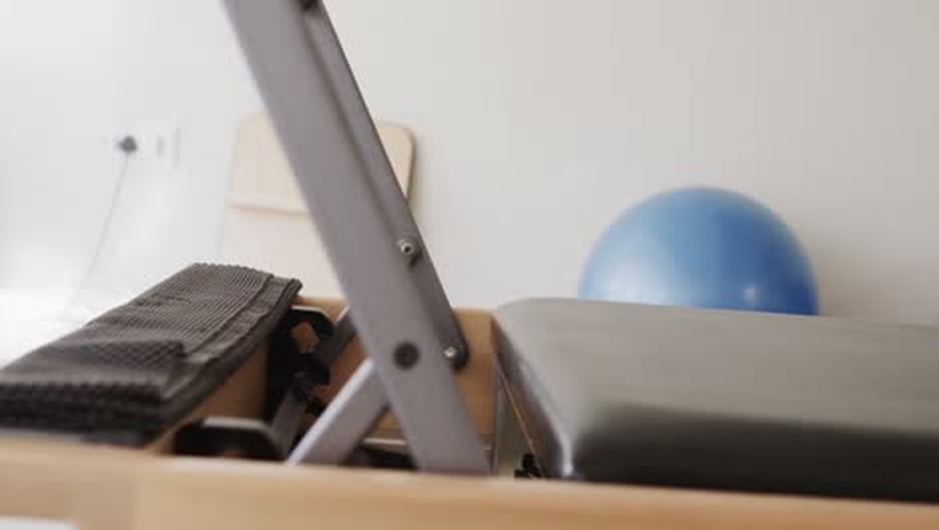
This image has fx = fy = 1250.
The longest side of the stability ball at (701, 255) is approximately 59.0 cm.
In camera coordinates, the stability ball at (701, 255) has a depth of 338.9 cm.
